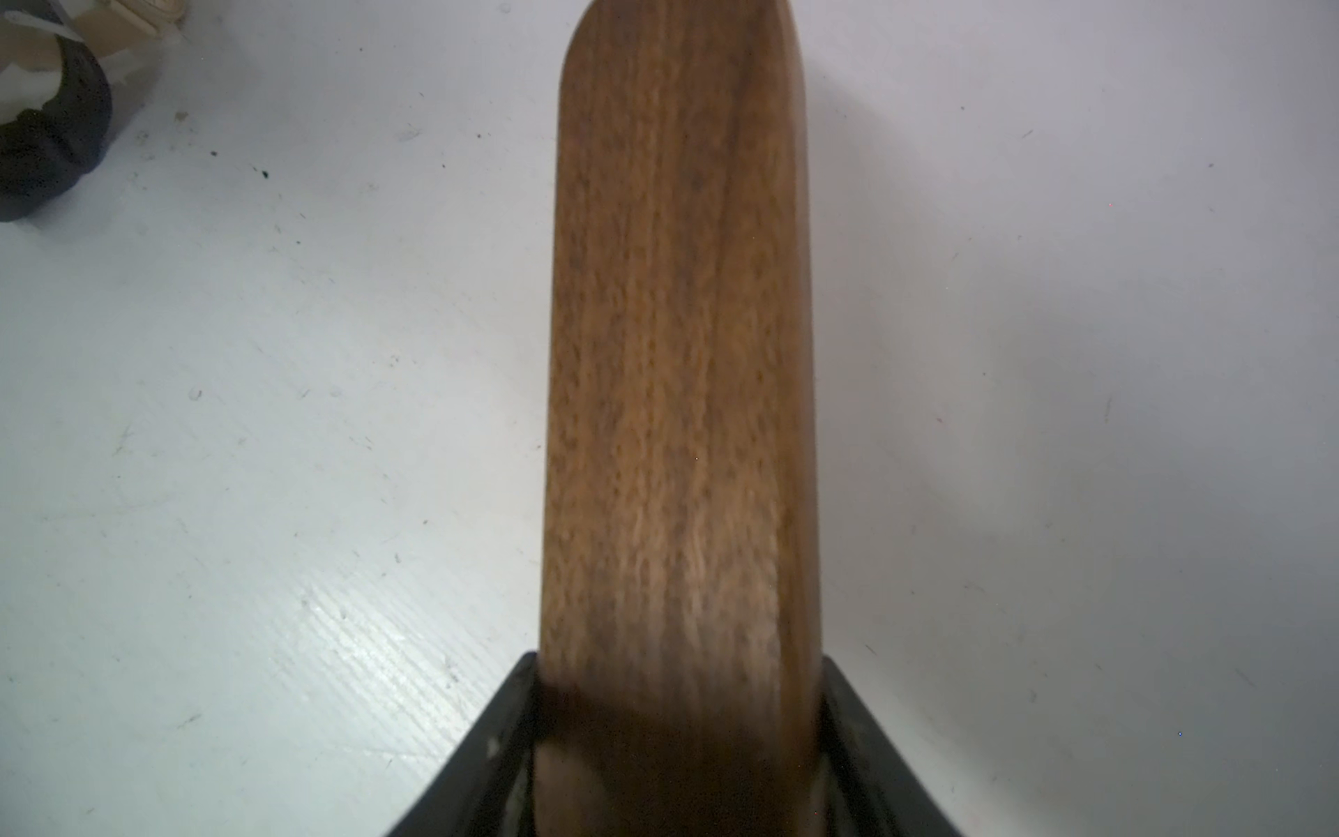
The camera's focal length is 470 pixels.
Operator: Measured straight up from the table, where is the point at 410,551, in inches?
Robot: Roughly 0.0 inches.
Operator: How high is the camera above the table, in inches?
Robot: Roughly 6.4 inches.
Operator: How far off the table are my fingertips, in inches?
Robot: Roughly 2.4 inches.
